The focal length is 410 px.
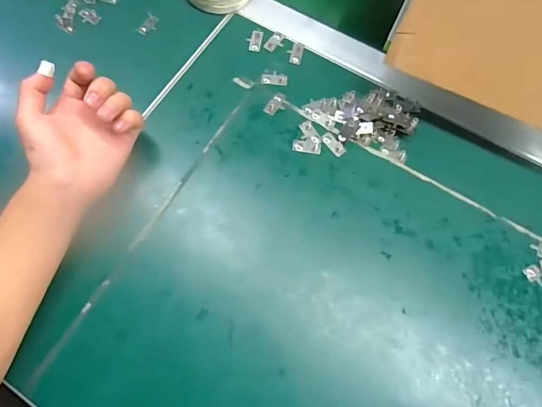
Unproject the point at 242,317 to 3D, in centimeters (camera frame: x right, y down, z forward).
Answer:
(-2.6, 10.2, 36.5)

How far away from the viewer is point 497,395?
36.1 cm

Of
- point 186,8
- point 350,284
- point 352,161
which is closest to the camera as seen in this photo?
point 350,284

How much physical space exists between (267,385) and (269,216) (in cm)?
15.1

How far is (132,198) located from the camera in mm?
387

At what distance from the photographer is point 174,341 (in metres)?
0.359

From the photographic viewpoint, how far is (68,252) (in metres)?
0.358

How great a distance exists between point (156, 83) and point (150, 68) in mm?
22

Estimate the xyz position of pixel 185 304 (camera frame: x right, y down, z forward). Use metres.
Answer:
(-0.078, 0.092, 0.367)

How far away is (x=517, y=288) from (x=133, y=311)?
0.351 meters

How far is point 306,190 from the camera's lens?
0.411 m

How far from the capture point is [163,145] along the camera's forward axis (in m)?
0.412

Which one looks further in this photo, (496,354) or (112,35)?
(112,35)

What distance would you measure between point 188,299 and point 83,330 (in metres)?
0.096

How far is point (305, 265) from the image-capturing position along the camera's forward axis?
387 mm

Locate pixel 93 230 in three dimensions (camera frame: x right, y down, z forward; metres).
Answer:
(-0.167, 0.025, 0.370)

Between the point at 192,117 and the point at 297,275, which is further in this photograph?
the point at 192,117

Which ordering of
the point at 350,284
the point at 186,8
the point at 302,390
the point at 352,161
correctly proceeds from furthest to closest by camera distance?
the point at 186,8 → the point at 352,161 → the point at 350,284 → the point at 302,390

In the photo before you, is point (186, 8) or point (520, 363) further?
point (186, 8)

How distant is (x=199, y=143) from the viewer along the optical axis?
42.1 centimetres

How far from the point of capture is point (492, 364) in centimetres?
36.8

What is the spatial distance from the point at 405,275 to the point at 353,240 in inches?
2.18

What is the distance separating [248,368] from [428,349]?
0.159 meters
